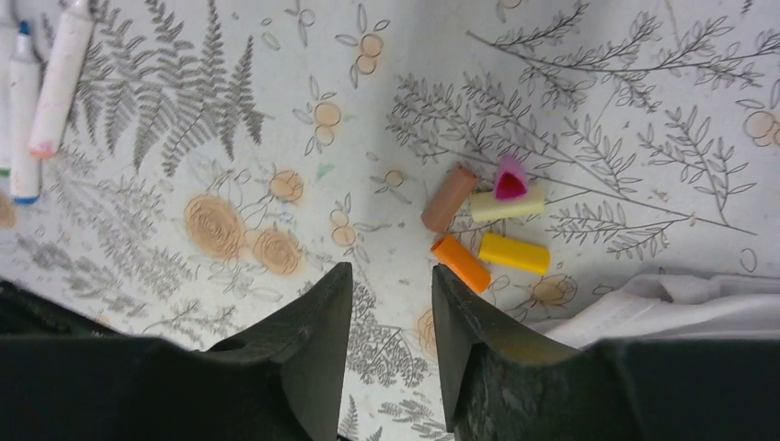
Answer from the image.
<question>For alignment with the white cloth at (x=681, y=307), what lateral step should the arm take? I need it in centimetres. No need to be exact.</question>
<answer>12 centimetres to the right.</answer>
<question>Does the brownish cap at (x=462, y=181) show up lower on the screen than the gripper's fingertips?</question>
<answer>No.</answer>
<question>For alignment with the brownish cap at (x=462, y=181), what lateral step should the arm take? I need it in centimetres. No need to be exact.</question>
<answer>3 centimetres to the right.</answer>
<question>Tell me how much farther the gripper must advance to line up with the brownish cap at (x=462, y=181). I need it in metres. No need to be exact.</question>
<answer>0.04 metres.</answer>
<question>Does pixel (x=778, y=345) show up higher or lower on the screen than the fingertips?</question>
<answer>Lower.</answer>
